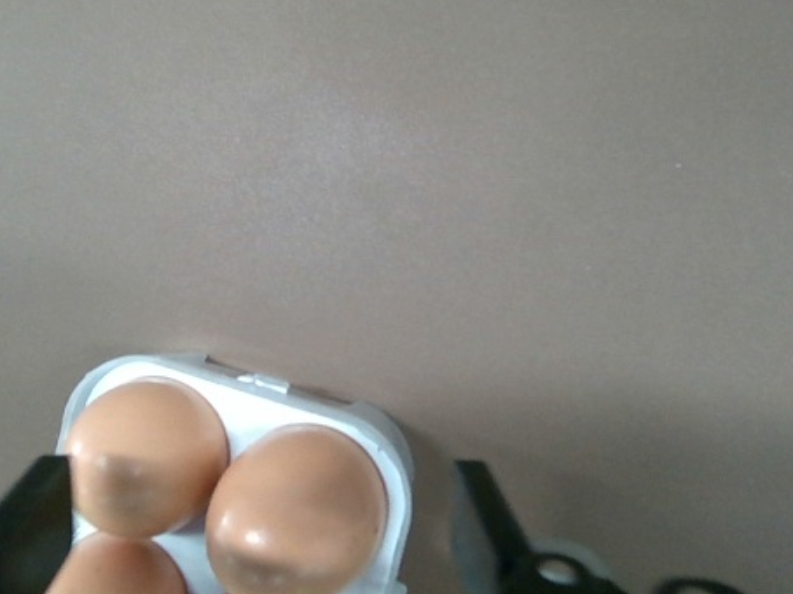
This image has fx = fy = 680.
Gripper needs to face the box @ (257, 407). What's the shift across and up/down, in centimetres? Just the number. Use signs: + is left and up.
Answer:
(0.5, 0.7)
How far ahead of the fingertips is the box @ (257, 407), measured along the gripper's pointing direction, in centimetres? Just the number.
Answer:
2.7
